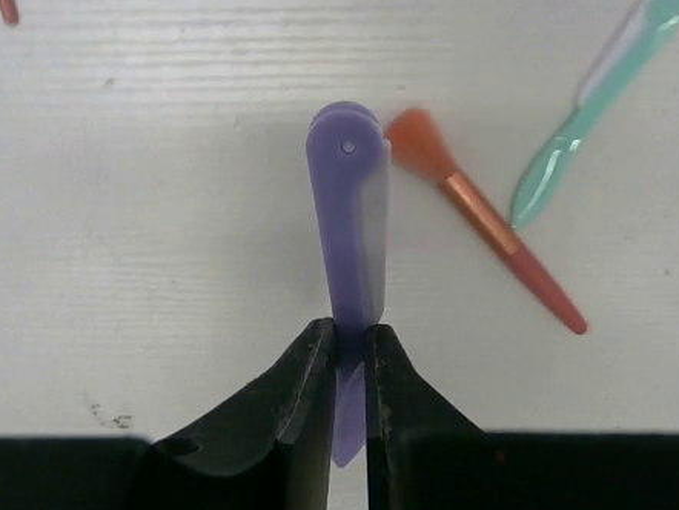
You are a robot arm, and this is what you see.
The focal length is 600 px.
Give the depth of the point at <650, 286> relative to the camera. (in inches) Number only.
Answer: 9.6
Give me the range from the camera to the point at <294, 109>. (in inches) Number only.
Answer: 8.6
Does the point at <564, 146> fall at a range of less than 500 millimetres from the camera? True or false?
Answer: True
